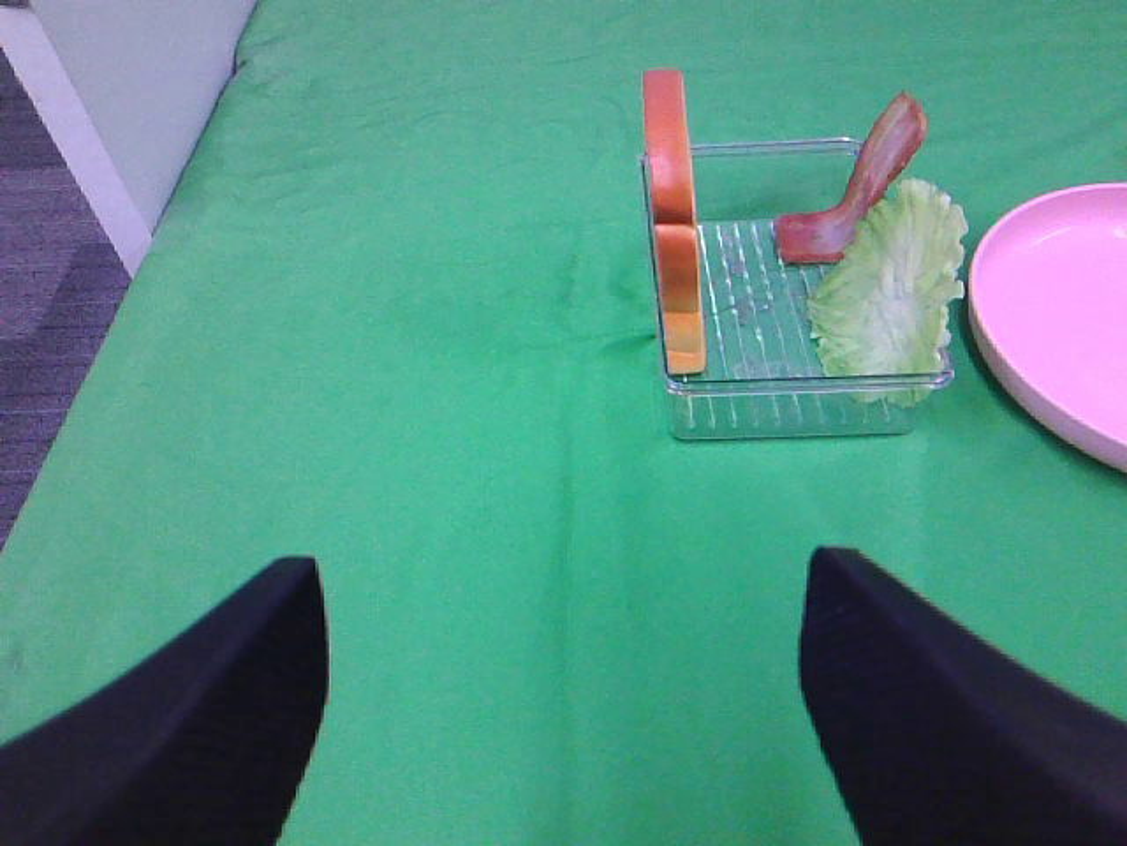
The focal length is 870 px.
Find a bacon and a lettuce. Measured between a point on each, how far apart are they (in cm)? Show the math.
Bacon: pixel (816, 237), depth ≈ 53.2 cm
Lettuce: pixel (877, 307), depth ≈ 46.8 cm
Gap across the image ≈ 5.1 cm
Depth gap = 53.2 − 46.8 = 6.4 cm
Total distance = √(gap across the image² + depth gap²) = √(5.1² + 6.4²) = 8.2 cm
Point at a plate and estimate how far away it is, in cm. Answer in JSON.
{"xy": [1050, 263], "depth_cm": 49.9}
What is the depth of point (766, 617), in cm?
37.9
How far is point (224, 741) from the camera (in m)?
0.087
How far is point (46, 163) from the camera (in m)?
1.841
